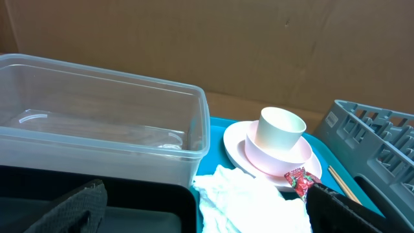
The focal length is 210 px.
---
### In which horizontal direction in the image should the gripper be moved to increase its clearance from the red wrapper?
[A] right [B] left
B

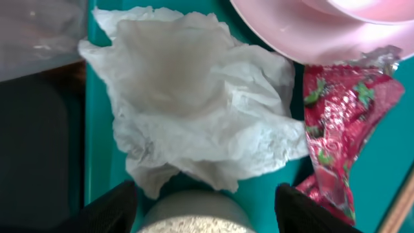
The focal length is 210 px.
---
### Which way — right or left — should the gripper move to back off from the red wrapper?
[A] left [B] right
A

